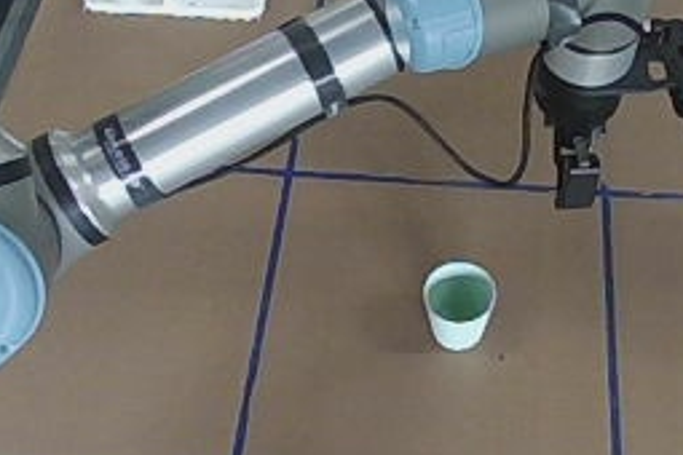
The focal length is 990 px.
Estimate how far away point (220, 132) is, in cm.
76.4
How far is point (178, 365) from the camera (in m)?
1.099
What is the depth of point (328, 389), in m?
1.085
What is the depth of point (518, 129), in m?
1.294
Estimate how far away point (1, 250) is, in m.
0.582
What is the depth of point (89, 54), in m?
1.372
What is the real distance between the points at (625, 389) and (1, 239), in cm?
71.5
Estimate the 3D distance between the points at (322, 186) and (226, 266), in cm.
16.0
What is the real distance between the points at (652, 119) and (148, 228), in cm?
66.0
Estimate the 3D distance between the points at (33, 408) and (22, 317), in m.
0.523
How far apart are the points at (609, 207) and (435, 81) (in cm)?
29.8
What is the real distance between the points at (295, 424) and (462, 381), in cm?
18.6
